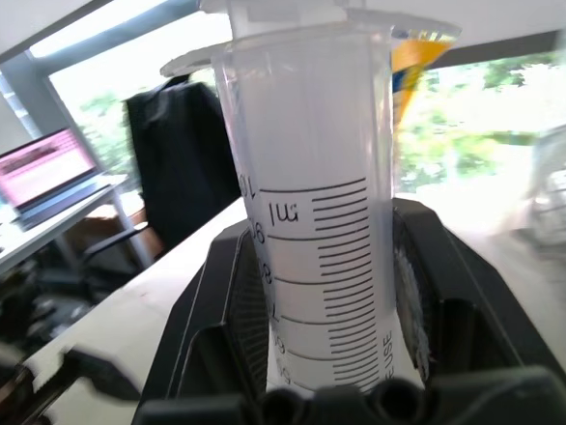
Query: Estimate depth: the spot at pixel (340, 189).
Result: About 0.076 m
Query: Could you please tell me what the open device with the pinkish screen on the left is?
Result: It is a laptop.
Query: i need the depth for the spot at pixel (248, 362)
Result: About 0.069 m
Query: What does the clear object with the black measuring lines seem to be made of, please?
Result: Translucent plastic
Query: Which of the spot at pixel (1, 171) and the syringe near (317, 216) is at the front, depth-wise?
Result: The syringe near (317, 216)
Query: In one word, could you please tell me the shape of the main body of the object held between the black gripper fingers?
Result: Cylindrical
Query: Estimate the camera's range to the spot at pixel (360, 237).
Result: About 0.080 m
